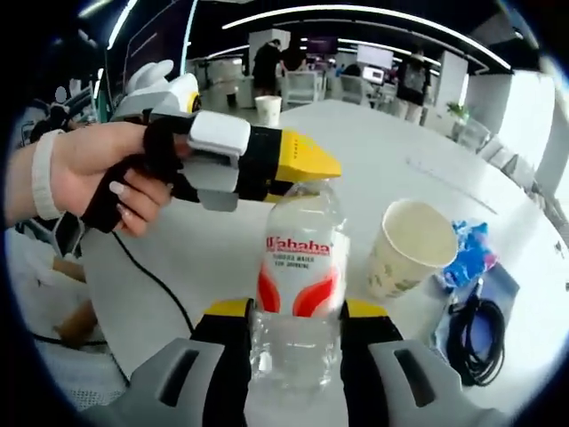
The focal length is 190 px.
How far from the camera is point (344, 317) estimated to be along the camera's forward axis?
0.086 m

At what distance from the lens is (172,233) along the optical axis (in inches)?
8.17

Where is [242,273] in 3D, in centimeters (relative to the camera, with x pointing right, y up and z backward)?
(-5.0, -5.6, -17.6)

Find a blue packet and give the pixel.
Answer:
[466, 241]

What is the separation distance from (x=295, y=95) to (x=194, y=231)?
8.980ft

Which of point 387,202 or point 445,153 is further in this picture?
point 445,153

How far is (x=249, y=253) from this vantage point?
0.194 meters

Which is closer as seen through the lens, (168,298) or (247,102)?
(168,298)

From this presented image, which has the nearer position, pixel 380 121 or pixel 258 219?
pixel 258 219

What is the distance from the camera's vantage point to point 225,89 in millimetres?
3287

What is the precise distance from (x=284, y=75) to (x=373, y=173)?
2.652 m

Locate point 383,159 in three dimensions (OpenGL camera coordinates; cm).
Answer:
(19.7, 12.5, -36.4)

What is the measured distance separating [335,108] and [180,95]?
77.6 centimetres

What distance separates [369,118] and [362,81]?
2.162m

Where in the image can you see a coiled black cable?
[466, 334]

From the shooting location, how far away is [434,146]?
506 millimetres

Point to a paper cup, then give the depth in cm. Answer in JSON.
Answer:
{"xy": [404, 244], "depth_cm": 15.6}

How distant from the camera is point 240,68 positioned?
117.10 inches

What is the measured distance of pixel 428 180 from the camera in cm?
32.2

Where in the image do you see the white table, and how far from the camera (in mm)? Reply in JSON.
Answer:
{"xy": [355, 142], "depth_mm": 421}

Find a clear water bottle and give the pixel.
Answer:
[298,267]

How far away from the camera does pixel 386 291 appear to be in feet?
0.462
